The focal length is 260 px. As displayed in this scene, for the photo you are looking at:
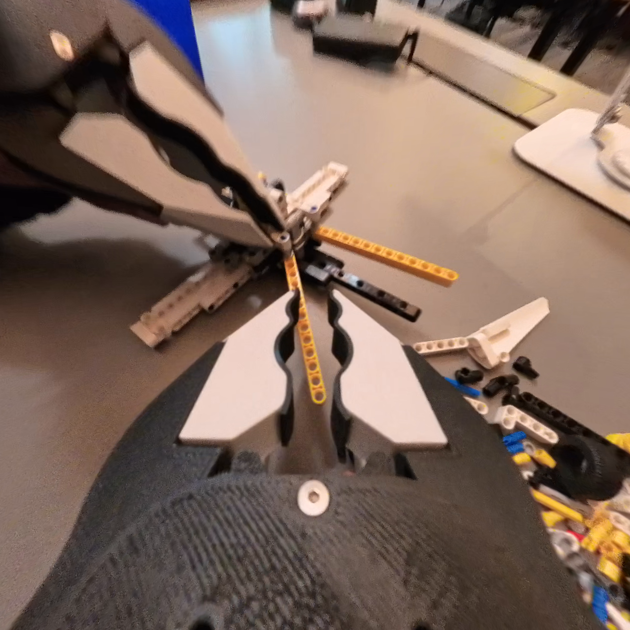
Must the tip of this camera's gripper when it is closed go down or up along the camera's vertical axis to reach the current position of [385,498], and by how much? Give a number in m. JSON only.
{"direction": "down", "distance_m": 0.049}

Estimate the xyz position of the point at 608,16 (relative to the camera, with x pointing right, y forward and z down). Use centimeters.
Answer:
(129.0, 116.1, -131.3)

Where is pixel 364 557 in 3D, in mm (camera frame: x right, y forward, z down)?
(8, 43, 39)

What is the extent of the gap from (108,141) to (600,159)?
447 mm

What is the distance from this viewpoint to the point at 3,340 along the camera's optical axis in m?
0.176

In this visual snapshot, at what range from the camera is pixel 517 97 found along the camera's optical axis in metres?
0.361

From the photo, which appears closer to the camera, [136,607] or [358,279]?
[136,607]

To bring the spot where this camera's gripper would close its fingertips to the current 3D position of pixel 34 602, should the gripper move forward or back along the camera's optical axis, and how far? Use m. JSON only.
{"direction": "back", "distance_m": 0.111}

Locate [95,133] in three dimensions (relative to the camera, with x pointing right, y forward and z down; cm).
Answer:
(-9.2, 11.1, -7.6)

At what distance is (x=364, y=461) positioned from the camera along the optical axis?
0.072 metres

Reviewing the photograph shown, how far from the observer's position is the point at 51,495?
0.140m

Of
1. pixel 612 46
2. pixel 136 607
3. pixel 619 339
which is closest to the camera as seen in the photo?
pixel 136 607

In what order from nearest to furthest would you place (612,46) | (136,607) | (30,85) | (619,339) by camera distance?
(136,607)
(30,85)
(619,339)
(612,46)

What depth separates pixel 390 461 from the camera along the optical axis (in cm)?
6.0

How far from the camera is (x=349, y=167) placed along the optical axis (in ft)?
0.911

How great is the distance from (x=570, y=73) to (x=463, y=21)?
147.6 cm

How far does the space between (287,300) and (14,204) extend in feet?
0.633

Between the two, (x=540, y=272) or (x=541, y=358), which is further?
(x=540, y=272)

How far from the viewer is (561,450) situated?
0.153m

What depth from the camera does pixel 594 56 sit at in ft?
7.038

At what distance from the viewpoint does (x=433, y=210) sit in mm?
253

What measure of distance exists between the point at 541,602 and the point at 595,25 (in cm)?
214.9

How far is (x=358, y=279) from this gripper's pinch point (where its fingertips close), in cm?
4.4

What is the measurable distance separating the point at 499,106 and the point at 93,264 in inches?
19.66

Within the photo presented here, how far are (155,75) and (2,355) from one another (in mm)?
195

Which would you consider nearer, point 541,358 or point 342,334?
point 342,334

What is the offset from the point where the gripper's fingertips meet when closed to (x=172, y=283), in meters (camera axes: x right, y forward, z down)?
(-0.109, 0.050, -0.010)
